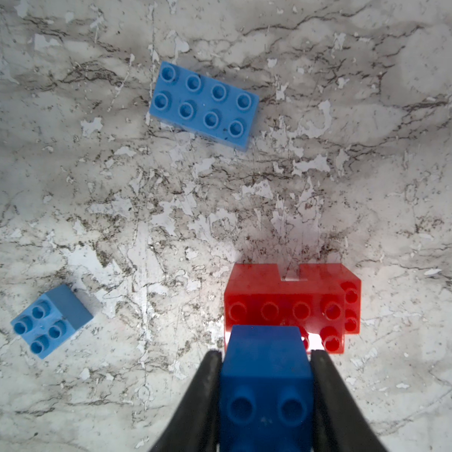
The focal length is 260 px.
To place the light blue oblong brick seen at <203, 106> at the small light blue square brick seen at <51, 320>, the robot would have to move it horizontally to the left in the image.
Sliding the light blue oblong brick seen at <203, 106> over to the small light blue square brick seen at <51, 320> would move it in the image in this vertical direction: down.
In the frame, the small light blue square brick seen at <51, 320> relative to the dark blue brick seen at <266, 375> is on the left.
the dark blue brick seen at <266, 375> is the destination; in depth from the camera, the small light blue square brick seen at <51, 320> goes closer
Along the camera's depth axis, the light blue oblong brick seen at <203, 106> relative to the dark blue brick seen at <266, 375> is farther.
